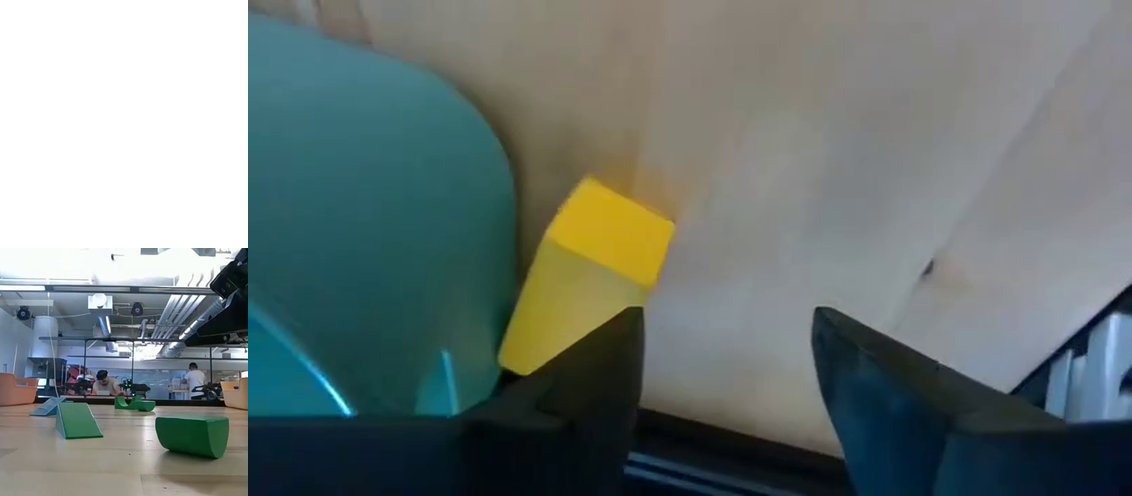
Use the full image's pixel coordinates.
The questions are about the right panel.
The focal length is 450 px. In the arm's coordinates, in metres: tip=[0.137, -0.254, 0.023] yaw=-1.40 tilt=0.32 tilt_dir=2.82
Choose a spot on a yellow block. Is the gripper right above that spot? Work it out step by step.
Yellow block: at (583, 292)
Going straight down, the gripper lands at: (745, 240)
Offset right in the picture ≈ -0.039 m
Offset up in the picture ≈ 0.004 m
Picture right, in the arm's axes = (cos(yaw), sin(yaw)) = (cos(-1.40), sin(-1.40)) = (0.170, -0.985)
Picture up, in the arm's axes = (-sin(yaw), cos(yaw)) = (0.985, 0.170)
Move = offset right × picture right + offset up × picture up = -0.039 × (0.170, -0.985) + 0.004 × (0.985, 0.170) = (-0.003, 0.039) m
New position = tip + move = (0.137, -0.254) + (-0.003, 0.039) = (0.134, -0.215) m
Length of the move = √((-0.003)² + 0.039²) = 0.039 m
Lined up (within 0.02 m)? 0.039 ≥ 0.02, so no
